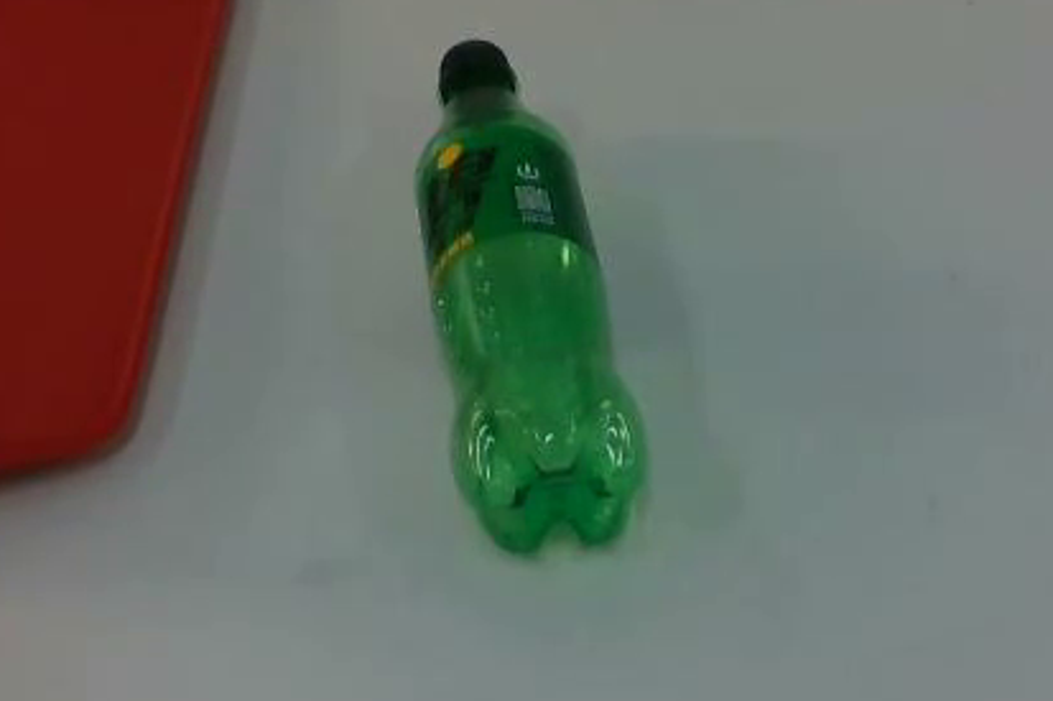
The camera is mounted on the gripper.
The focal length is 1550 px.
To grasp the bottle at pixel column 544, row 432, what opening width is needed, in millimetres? Somewhere near 58 mm.
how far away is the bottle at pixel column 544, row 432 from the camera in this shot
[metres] Maybe 0.477 m.
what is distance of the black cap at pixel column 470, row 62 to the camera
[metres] Approximately 0.608 m.
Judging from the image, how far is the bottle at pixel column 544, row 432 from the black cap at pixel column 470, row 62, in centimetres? It comes to 20.4 cm.
